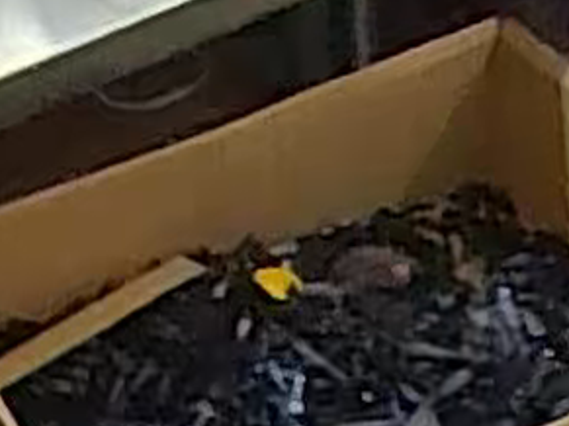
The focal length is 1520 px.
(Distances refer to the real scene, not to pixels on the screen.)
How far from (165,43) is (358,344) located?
0.666ft

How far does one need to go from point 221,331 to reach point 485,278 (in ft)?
0.564

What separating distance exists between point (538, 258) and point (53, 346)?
307 mm

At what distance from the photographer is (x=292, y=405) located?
85.7 cm

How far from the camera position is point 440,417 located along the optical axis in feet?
2.771

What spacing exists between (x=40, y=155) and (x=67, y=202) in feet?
0.144

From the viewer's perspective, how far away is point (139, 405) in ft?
2.779

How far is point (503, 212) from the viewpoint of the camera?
102.8cm

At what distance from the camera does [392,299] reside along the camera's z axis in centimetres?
91.7

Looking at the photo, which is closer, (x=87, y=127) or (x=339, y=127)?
(x=87, y=127)

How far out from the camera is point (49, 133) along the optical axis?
813 mm

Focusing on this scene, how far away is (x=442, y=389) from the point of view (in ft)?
2.823

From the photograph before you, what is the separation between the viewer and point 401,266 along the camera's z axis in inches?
37.95

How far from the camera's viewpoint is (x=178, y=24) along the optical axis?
2.679ft

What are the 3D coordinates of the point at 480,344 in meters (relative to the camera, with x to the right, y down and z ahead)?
(0.110, 0.074, 0.893)

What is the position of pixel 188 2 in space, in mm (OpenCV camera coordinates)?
(-49, -109, 786)

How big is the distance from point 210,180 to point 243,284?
0.213 feet

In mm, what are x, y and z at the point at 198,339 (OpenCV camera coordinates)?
(-50, 73, 889)

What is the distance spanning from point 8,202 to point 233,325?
15.1 cm

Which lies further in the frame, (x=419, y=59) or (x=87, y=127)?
(x=419, y=59)

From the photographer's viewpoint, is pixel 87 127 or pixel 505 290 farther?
pixel 505 290
